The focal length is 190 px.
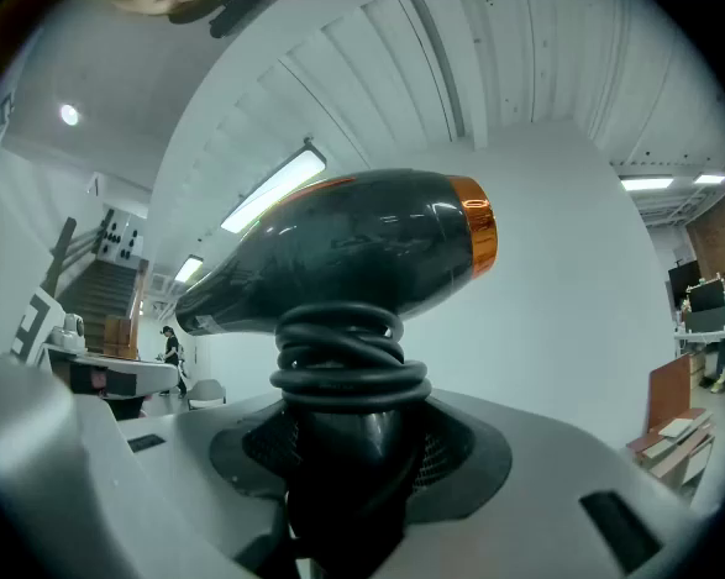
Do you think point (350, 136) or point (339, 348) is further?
point (350, 136)

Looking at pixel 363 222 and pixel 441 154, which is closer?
pixel 363 222

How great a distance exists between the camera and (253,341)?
5.973 ft

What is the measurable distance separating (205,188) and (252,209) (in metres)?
0.679

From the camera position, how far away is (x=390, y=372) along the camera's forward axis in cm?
7.6

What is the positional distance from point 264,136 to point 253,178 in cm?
43.7

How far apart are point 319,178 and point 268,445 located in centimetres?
183.1

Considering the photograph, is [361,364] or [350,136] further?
[350,136]

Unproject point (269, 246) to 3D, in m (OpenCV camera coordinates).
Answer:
(-0.044, -0.021, 0.083)

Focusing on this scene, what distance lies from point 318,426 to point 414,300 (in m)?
0.077

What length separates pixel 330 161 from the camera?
1.356 meters

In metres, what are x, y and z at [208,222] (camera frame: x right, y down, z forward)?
(-1.777, -0.789, 1.731)

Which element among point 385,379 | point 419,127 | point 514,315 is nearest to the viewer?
point 385,379

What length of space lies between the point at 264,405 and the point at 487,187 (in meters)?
1.431

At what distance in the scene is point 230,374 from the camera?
1.995 meters

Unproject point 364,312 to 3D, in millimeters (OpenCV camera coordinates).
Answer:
(1, 11, 83)

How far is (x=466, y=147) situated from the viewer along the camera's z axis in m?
1.089

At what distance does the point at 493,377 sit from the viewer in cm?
79.5

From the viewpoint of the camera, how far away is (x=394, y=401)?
0.072 m

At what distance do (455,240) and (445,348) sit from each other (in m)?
1.023

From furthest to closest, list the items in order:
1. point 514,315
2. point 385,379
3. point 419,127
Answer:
1. point 419,127
2. point 514,315
3. point 385,379

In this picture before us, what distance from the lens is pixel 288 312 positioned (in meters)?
0.087

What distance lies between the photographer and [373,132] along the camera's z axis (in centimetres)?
115.1
